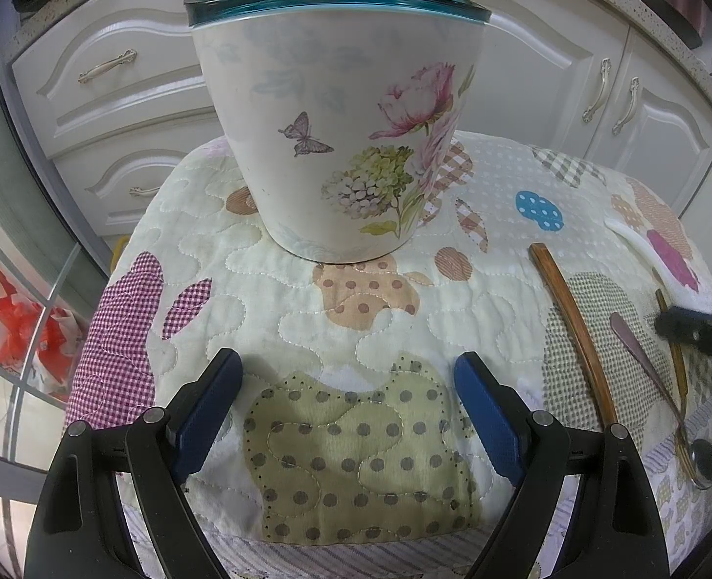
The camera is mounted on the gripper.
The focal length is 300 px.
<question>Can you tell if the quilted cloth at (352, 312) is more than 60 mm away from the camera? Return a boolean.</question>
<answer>True</answer>
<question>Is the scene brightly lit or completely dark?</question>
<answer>brightly lit</answer>
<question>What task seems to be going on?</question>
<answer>handling utensils near a floral container</answer>
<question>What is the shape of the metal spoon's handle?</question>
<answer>long and thin</answer>
